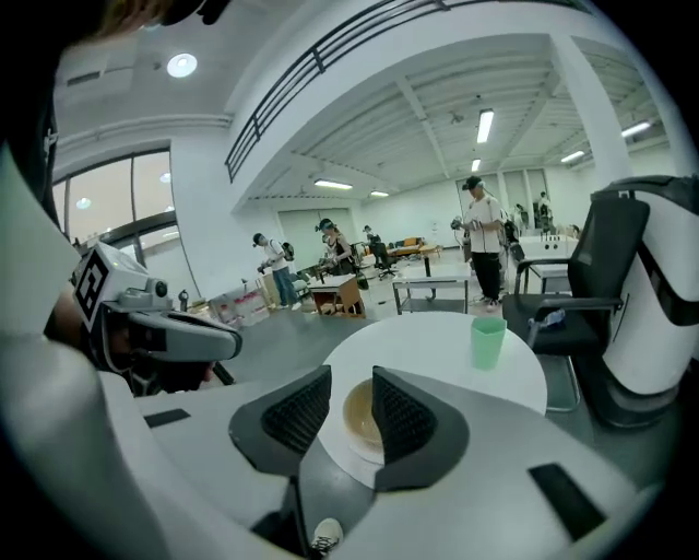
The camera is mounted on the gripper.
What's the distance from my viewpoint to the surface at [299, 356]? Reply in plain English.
That's 163 cm.
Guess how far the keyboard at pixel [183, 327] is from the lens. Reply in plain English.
I don't see any keyboard in this image.
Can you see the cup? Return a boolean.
True
